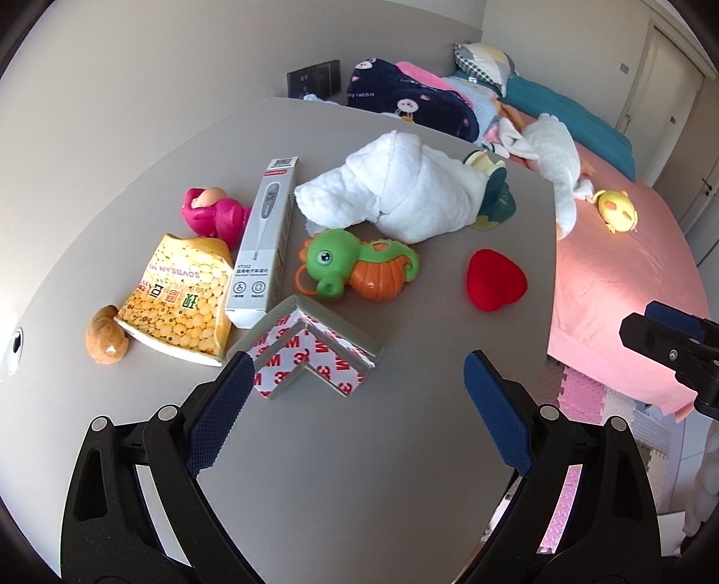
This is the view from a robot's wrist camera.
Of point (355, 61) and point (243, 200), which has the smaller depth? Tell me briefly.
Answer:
Point (243, 200) is nearer.
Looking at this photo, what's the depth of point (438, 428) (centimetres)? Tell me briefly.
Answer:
It's 13.9 cm away.
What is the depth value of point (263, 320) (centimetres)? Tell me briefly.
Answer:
About 13.7 cm from the camera.
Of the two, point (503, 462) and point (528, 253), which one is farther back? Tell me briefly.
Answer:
Point (528, 253) is deeper.
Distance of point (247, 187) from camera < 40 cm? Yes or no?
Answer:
yes
